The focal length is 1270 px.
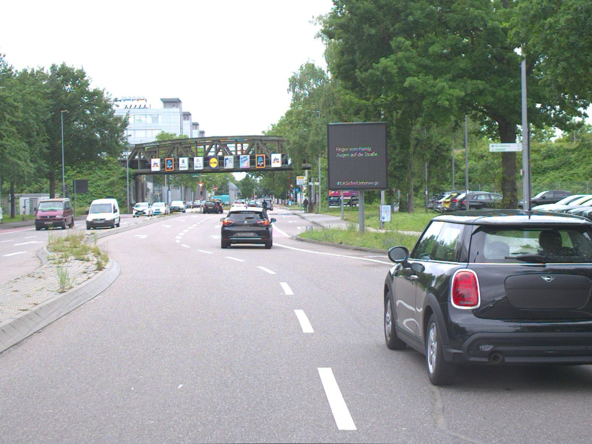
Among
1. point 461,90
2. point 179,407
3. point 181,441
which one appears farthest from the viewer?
point 461,90

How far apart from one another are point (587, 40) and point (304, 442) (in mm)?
19772

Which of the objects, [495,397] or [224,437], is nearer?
[224,437]

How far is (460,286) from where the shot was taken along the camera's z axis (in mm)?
9564

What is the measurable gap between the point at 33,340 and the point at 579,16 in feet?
53.6

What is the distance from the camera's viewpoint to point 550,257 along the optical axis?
941 cm

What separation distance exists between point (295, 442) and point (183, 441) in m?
0.70

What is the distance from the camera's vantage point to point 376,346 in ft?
42.9

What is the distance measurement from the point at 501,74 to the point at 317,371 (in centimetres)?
3532

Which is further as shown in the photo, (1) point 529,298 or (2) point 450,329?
(2) point 450,329

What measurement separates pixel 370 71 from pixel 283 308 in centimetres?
2788

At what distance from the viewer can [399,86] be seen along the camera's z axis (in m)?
44.2

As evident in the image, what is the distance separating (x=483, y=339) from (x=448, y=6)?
36680 millimetres

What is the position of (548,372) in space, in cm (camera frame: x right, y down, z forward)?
(184, 109, 928)

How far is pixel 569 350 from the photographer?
9248 mm

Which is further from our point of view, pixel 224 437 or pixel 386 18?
pixel 386 18

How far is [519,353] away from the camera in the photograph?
9221 millimetres

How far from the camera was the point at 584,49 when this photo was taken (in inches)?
1027

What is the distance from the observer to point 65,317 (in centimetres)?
1570

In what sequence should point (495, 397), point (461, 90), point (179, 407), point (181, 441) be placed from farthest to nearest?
point (461, 90)
point (495, 397)
point (179, 407)
point (181, 441)

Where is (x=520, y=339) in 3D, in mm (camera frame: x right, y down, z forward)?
(1629, 852, 9230)

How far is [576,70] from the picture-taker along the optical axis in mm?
26170

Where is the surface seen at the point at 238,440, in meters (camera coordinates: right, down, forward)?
(-0.36, 1.36, 7.95)
